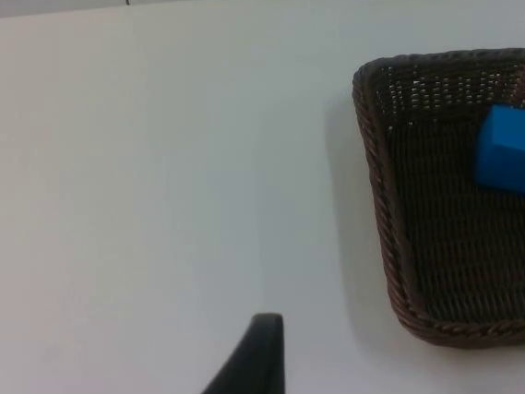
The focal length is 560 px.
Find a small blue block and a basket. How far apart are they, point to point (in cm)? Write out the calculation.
Small blue block: pixel (515, 148), depth ~ 46.2 cm
Basket: pixel (486, 268), depth ~ 45.4 cm
Offset in the image plane ~ 10.0 cm
Depth offset = 46.2 - 45.4 = 0.8 cm
Straight-line distance = sqrt(offset in the image plane**2 + depth offset**2) = sqrt(10.0**2 + 0.8**2) = 10.0 cm
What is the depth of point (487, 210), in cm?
49.0
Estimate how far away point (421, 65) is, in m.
0.541
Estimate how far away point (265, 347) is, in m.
0.126
